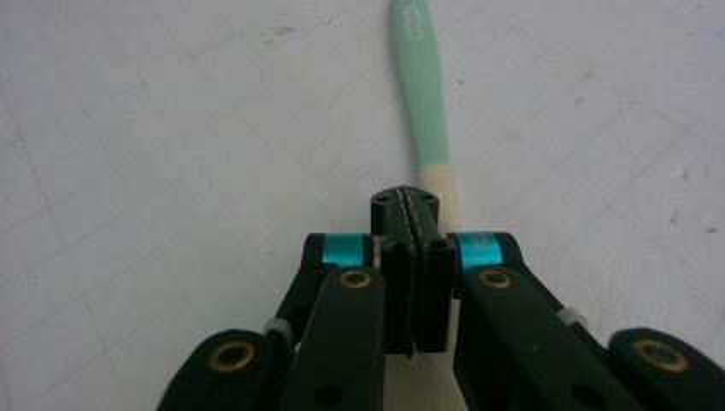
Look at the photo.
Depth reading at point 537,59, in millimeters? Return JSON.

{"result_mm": 154}

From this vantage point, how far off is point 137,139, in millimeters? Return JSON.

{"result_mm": 140}

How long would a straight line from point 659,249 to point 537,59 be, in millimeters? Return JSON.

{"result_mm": 88}

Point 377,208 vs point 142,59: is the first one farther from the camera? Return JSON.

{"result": false}

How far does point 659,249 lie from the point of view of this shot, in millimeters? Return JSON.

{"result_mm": 111}

